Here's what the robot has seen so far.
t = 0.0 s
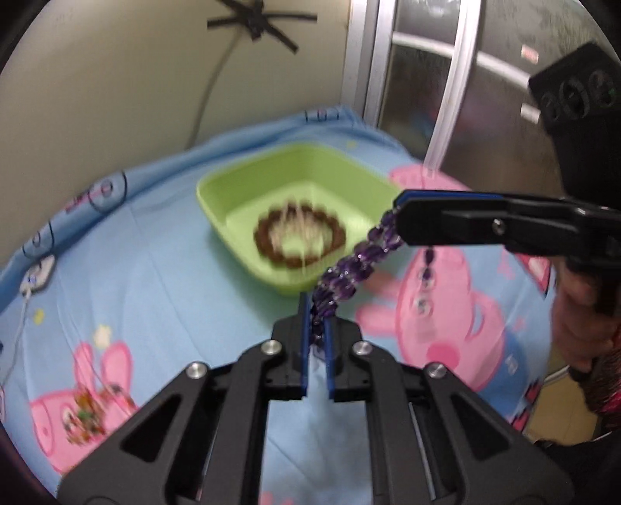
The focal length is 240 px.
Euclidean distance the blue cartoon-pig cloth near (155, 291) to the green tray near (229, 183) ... 14 centimeters.
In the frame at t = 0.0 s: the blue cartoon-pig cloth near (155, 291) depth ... 19 centimeters.
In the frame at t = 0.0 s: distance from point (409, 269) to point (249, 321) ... 16 centimeters.
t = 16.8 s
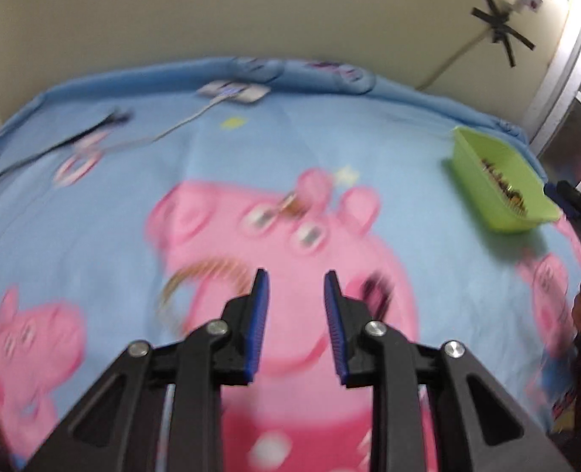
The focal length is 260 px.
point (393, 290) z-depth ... 20 centimeters.
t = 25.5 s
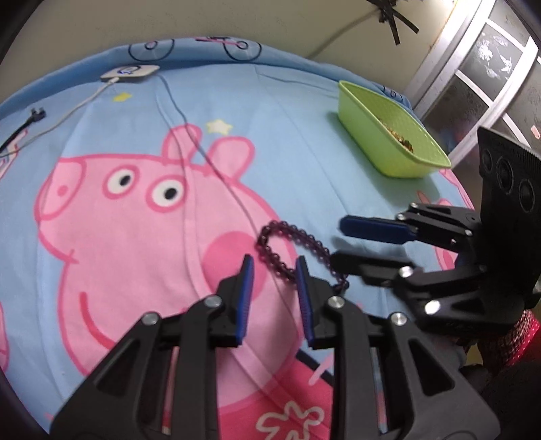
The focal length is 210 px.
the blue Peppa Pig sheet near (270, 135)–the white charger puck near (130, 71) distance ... 25 centimeters.
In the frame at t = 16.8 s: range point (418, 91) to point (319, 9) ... 25 centimeters.
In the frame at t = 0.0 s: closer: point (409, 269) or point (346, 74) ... Point (409, 269).
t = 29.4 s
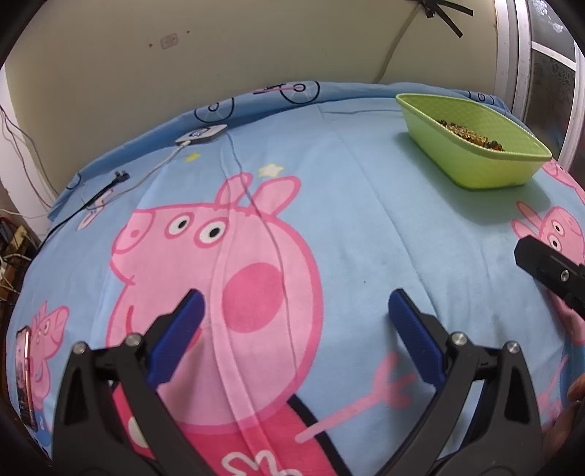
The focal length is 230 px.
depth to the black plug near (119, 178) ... 31 centimeters.
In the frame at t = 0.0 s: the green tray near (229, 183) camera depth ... 25 centimeters.
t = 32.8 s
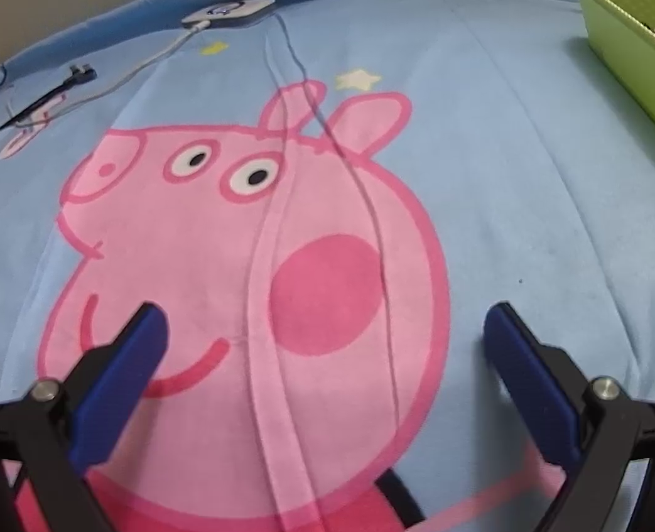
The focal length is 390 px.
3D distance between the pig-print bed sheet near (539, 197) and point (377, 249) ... 7 centimeters.
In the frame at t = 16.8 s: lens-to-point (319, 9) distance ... 28 centimeters.
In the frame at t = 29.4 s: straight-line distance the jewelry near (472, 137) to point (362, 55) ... 26 centimeters.
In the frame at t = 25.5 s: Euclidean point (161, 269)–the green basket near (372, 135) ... 25 centimeters.
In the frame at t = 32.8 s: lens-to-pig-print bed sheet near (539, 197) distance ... 14 centimeters.
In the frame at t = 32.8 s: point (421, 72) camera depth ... 21 centimeters.
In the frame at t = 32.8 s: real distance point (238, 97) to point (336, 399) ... 19 centimeters.
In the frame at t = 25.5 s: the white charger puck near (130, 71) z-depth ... 20 centimeters.
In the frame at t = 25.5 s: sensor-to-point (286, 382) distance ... 9 centimeters.
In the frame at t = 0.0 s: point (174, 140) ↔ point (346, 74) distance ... 41 centimeters.
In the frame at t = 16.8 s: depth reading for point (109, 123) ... 28 centimeters.
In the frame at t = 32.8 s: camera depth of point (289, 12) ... 30 centimeters.
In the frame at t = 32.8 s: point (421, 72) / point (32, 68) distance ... 51 centimeters.
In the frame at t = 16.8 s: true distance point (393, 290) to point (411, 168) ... 18 centimeters.
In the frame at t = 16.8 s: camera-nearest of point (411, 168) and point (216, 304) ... Point (216, 304).
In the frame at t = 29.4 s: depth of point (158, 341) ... 7 centimeters.
